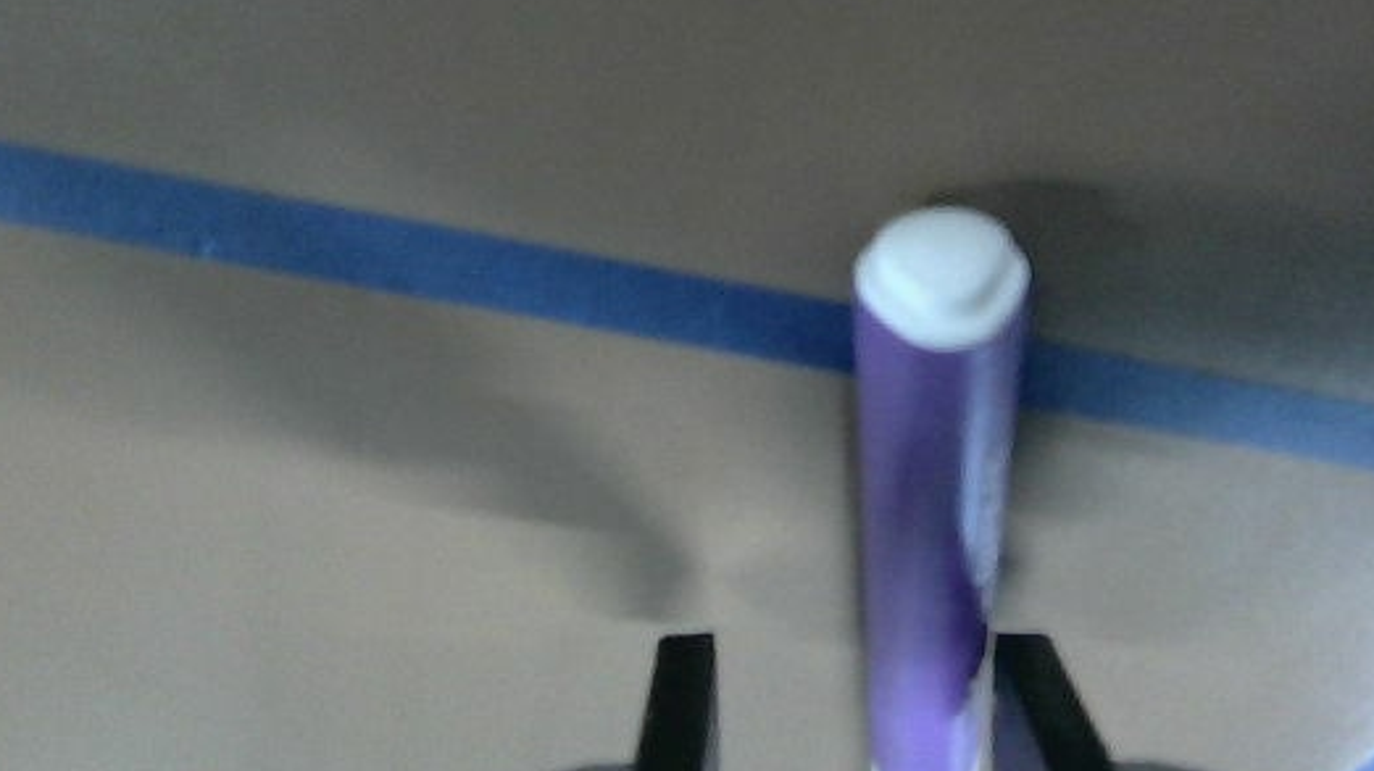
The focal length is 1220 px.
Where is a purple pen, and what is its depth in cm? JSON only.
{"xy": [943, 277], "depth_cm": 11.3}
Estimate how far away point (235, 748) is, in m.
0.195
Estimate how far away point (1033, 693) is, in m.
0.141
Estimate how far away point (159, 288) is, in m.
0.127
